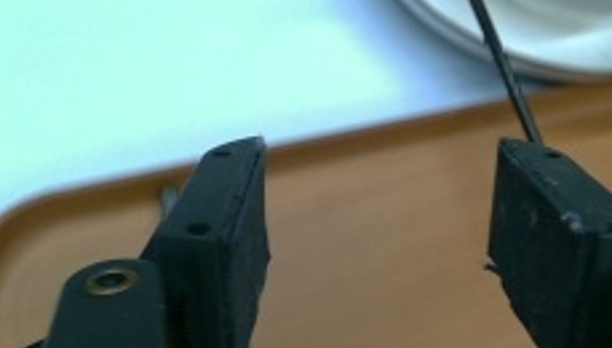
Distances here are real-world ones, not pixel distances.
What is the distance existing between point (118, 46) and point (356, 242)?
0.394 ft

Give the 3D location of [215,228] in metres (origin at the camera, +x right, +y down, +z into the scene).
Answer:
(-0.012, 0.007, 0.079)

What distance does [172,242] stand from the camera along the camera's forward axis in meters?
0.077

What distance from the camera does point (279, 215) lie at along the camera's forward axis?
0.673ft

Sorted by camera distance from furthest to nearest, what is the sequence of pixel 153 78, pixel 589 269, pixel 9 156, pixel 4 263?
pixel 153 78 → pixel 9 156 → pixel 4 263 → pixel 589 269

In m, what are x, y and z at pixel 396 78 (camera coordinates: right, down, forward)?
(0.039, -0.040, 0.246)

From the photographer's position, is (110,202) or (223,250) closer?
(223,250)

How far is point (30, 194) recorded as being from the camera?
0.667 ft

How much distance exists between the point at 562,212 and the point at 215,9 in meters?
0.198

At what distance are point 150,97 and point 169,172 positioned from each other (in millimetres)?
42

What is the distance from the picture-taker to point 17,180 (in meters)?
0.205

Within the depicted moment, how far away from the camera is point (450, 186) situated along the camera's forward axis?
8.68 inches

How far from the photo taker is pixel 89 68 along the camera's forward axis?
22.6 cm

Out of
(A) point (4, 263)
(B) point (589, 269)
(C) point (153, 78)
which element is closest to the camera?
(B) point (589, 269)

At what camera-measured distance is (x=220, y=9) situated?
0.247 m

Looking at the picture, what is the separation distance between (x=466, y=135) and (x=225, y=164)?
154 millimetres

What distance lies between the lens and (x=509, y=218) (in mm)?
98

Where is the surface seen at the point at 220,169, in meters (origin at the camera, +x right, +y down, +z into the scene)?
(-0.014, -0.001, 0.097)

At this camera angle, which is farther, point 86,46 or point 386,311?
point 86,46

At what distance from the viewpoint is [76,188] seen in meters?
0.190

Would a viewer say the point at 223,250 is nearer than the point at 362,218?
Yes

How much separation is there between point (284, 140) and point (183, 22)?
73mm

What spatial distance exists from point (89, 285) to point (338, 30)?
7.79 inches
